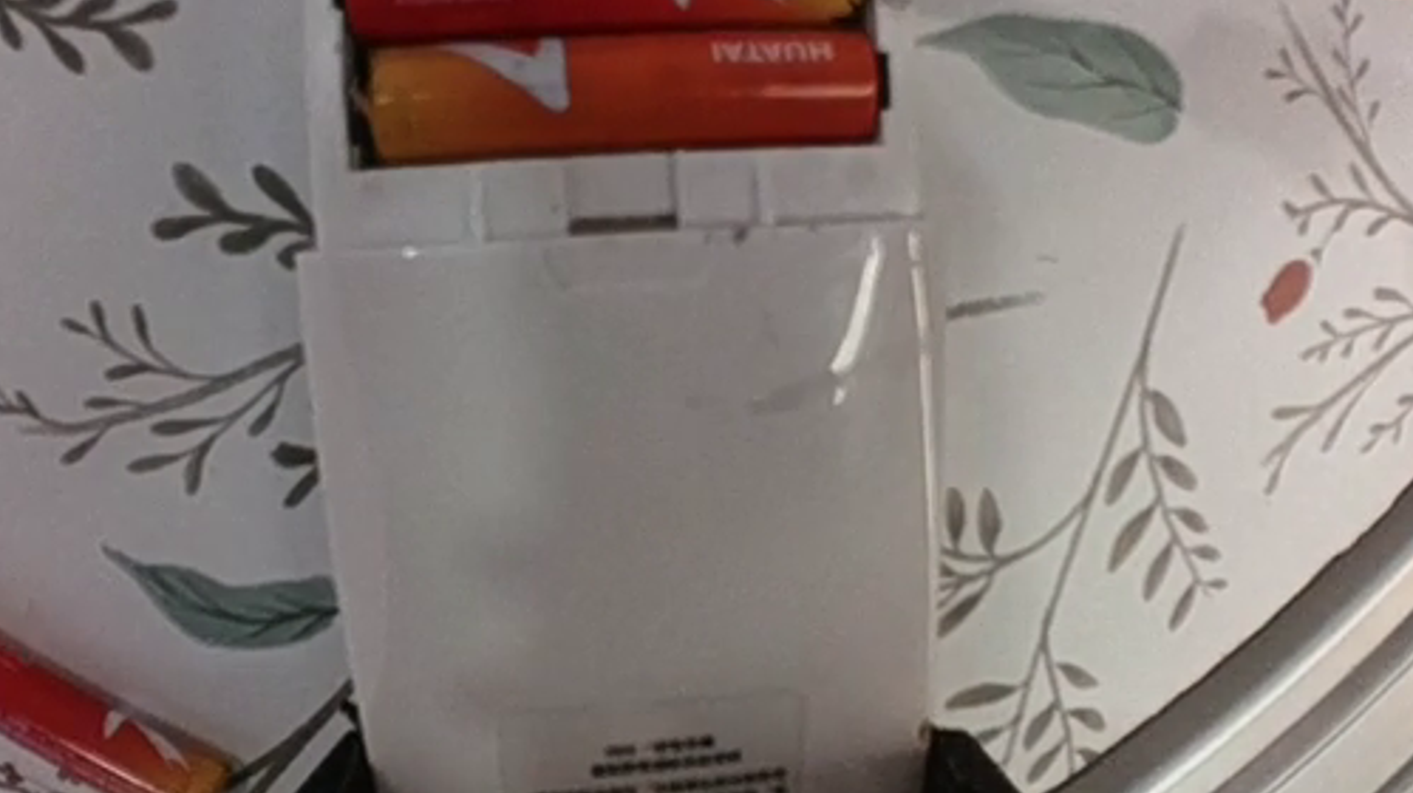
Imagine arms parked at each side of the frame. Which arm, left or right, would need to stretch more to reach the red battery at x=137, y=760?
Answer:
Right.
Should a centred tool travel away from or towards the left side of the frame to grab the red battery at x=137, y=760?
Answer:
Towards.
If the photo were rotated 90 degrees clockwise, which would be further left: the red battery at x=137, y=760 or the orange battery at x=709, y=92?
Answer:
The red battery.
